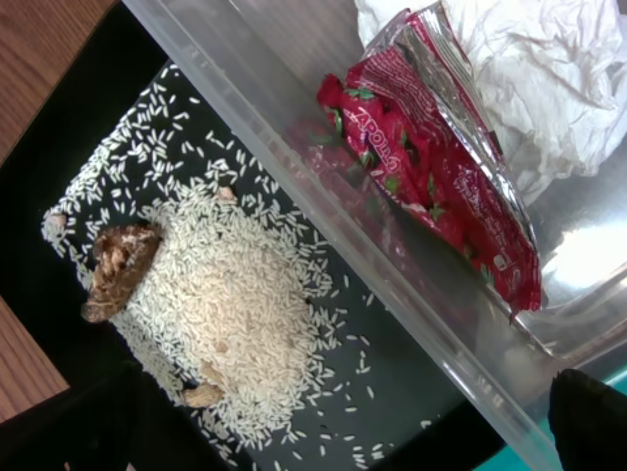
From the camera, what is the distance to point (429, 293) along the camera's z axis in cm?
14.1

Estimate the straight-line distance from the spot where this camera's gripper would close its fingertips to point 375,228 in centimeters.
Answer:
7.1

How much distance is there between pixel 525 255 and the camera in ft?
0.507

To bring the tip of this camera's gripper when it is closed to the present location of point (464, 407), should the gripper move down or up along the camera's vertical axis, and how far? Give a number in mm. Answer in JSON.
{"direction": "down", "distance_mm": 54}

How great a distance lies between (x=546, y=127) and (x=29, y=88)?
0.308 metres

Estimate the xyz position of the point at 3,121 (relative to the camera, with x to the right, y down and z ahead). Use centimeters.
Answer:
(-20.6, -7.6, 29.9)

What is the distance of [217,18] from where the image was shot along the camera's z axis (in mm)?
226

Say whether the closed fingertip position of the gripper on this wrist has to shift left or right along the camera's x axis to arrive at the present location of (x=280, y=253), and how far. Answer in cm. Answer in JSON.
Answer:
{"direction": "left", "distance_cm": 2.5}

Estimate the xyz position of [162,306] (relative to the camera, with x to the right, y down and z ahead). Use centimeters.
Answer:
(-9.1, 4.3, 26.6)

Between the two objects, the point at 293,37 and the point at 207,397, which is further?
the point at 207,397

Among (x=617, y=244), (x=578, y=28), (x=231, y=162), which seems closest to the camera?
(x=578, y=28)

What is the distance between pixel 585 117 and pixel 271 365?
19.8 centimetres

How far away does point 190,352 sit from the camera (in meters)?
0.262

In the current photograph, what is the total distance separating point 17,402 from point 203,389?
0.536ft

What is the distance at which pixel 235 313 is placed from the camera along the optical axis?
24.7cm

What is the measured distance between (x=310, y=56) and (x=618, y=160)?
0.155 m

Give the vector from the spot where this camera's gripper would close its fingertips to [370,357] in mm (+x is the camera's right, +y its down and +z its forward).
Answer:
(23, 32, 131)

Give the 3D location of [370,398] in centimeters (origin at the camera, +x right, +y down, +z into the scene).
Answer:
(3.1, 8.8, 22.8)

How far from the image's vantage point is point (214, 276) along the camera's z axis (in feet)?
0.820

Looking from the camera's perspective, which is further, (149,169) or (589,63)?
(149,169)

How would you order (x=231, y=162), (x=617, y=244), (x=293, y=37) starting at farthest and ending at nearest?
(x=231, y=162)
(x=293, y=37)
(x=617, y=244)

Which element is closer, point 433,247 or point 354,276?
point 433,247

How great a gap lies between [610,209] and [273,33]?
18.7cm

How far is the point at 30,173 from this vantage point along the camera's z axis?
26.0 cm

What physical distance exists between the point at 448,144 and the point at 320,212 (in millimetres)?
67

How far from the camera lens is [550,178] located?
0.539 ft

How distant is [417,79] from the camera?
15.7 cm
